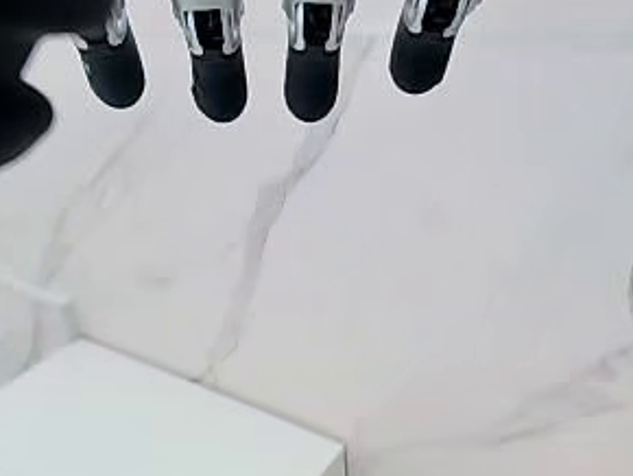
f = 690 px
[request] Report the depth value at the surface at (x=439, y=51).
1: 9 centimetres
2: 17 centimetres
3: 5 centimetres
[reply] 2: 17 centimetres
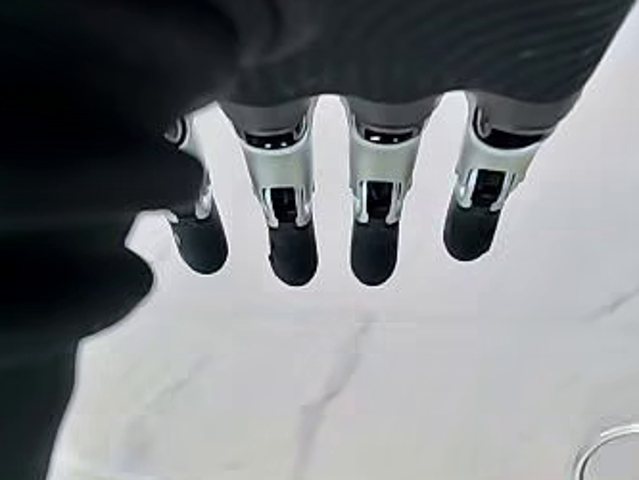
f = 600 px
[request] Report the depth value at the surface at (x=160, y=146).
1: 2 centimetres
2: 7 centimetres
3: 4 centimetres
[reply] 2: 7 centimetres
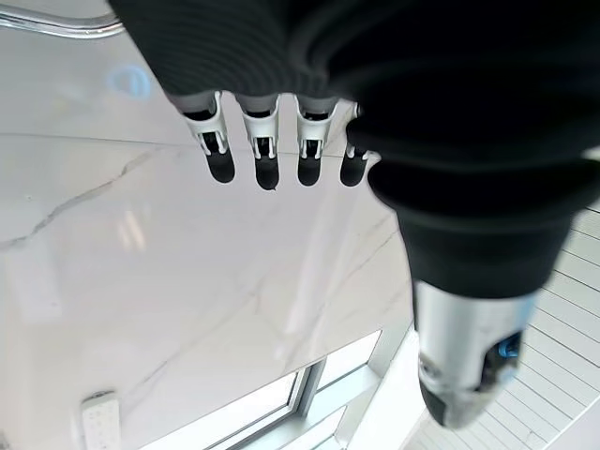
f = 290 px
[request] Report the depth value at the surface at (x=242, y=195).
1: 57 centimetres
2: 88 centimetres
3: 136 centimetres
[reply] 1: 57 centimetres
